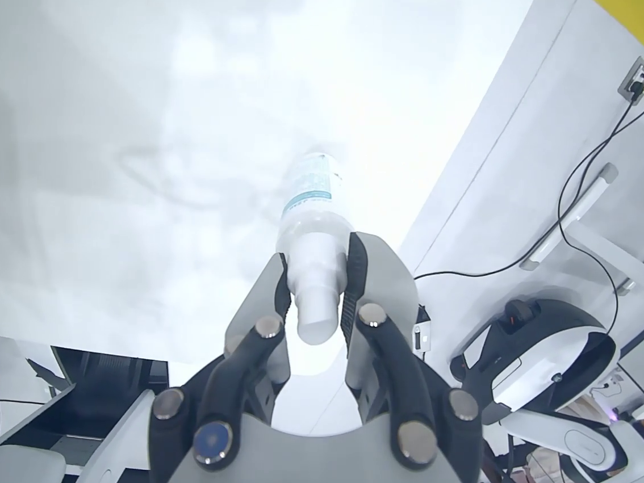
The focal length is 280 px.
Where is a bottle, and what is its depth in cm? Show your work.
Pixel: (315, 229)
Endpoints: (276, 244), (346, 252)
Size in the image = √((346 − 276)² + (252 − 244)²) = 70 px
True size ≈ 3.2 cm
Distance = focal length × true size ÷ size in the image = 280 × 3.2 ÷ 70 = 12.8 cm
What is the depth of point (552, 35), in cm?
79.1
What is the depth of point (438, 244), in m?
1.134
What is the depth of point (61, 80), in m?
0.167
